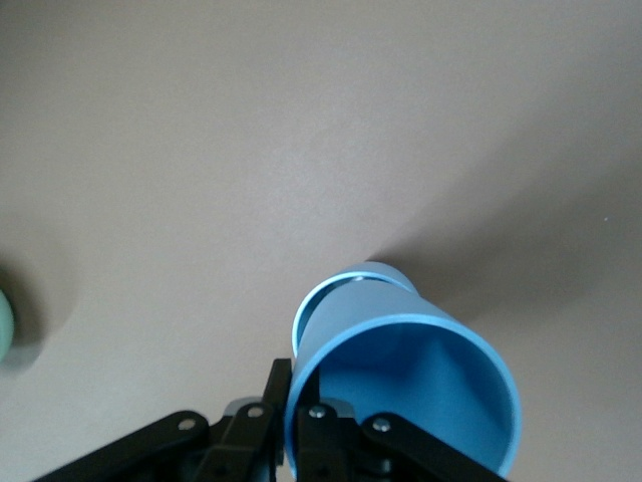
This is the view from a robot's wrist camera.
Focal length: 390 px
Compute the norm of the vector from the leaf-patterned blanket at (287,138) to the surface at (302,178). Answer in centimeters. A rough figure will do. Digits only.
not visible
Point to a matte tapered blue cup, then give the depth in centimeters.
(406,388), 20 centimetres
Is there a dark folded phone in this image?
no
